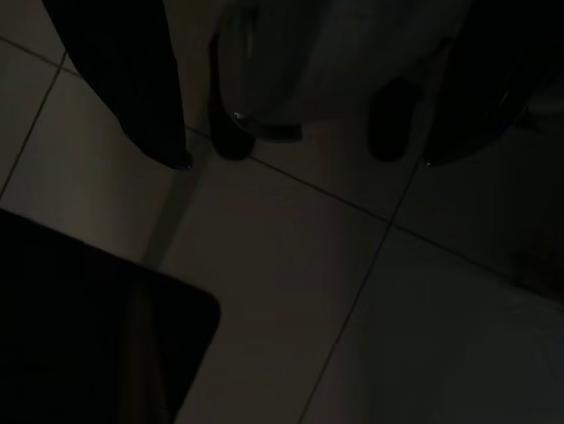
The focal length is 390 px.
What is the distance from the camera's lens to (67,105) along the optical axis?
0.586 meters

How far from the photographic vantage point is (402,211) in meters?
0.664

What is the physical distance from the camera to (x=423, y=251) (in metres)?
0.677

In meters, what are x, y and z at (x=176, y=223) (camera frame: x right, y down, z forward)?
(-0.166, 0.019, 0.621)

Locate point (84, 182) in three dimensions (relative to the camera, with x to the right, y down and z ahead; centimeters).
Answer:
(-30.6, -4.6, 60.1)

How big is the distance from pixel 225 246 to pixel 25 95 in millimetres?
381

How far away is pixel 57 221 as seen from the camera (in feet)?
1.980

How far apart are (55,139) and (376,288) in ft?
1.867

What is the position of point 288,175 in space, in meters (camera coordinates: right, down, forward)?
(0.011, -0.059, 0.632)

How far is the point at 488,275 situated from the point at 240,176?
0.466m

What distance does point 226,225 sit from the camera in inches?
24.79

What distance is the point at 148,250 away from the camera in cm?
62.2

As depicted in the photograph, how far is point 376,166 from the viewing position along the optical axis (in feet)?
2.124

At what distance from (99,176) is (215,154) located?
18.3 cm

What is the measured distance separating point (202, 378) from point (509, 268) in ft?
1.860

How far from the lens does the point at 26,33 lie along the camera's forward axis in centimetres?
56.9

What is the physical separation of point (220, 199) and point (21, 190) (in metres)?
0.307

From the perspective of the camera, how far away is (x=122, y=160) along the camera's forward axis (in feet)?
1.976
